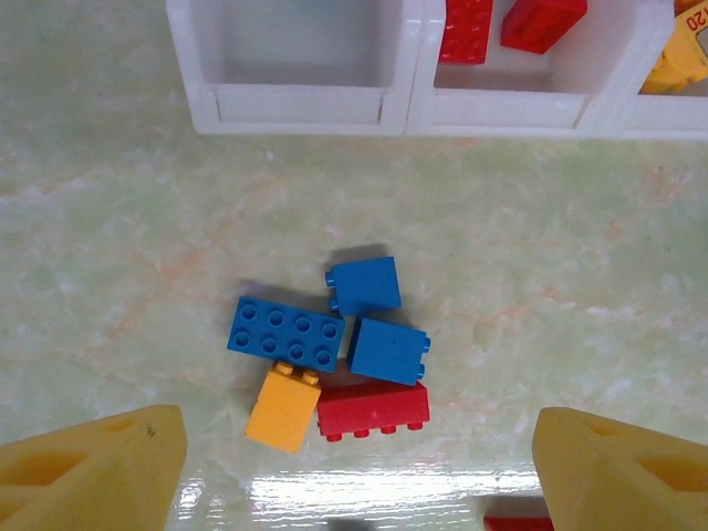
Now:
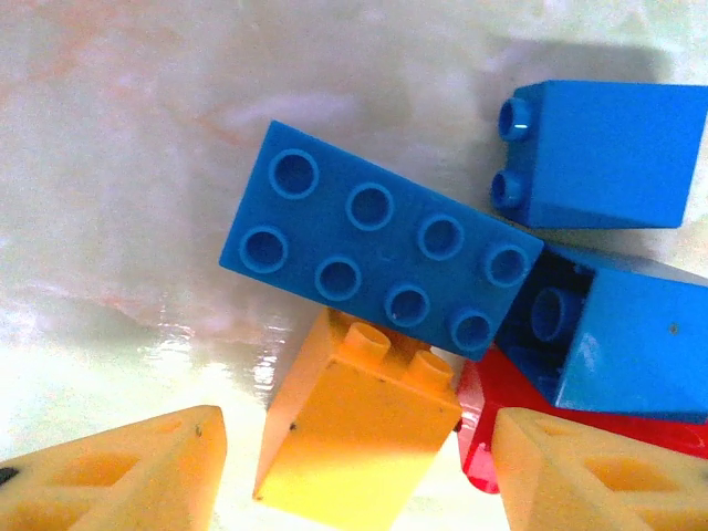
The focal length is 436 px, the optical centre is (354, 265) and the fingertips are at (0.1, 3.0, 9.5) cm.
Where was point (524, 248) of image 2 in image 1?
[336, 324]
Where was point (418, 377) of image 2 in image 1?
[303, 379]
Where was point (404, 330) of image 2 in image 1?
[297, 362]
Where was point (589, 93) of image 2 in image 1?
[349, 267]
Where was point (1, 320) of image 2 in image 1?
[142, 392]
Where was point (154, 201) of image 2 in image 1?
[201, 332]
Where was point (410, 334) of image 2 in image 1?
[300, 363]
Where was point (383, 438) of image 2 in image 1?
[290, 405]
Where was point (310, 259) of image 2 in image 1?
[258, 341]
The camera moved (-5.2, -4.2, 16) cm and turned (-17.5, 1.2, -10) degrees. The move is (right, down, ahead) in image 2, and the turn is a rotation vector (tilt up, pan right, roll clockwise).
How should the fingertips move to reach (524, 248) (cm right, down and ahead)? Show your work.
Match in image 1: (336, 324)
Lens distortion: small
With the camera's turn undone = (336, 324) rotated by (17.5, -1.2, 10) degrees = (328, 186)
Shift in x = 328 − 524 = -196 px
Pixels from centre = 328 − 354 = -26 px
Depth = (focal length × move right − pixels from centre × move ahead) ÷ shift = (436 × (-5.2) − (-26) × 16) ÷ (-196) = (-2267.2 − (-416)) ÷ (-196) = -1851.2 ÷ (-196) = 9.4 cm
Right of the camera = (x − centre x) × depth ÷ focal length = (524 − 354) × 9.4 ÷ 436 = 3.7 cm
Down from the camera = (y − centre y) × depth ÷ focal length = (248 − 265) × 9.4 ÷ 436 = -0.4 cm
Offset = (right, down, depth) − fingertips = (3.7, -0.4, 9.4) − (0.1, 3.0, 9.5) = (3.6, -3.4, -0.1) cm
Between the fingers? no
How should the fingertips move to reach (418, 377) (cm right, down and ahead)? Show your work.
Match in image 1: (303, 379)
Lens distortion: small
With the camera's turn undone = (303, 379) rotated by (17.5, -1.2, 10) degrees = (288, 233)
Shift in y = 233 − 377 = -144 px
Pixels from centre = 233 − 265 = -32 px
Depth = (focal length × move down − pixels from centre × move ahead) ÷ shift = (436 × (-4.2) − (-32) × 16) ÷ (-144) = (-1831.2 − (-512)) ÷ (-144) = -1319.2 ÷ (-144) = 9.2 cm
Right of the camera = (x − centre x) × depth ÷ focal length = (418 − 354) × 9.2 ÷ 436 = 1.4 cm
Down from the camera = (y − centre y) × depth ÷ focal length = (377 − 265) × 9.2 ÷ 436 = 2.4 cm
Offset = (right, down, depth) − fingertips = (1.4, 2.4, 9.2) − (0.1, 3.0, 9.5) = (1.3, -0.6, -0.3) cm
Between the fingers? yes
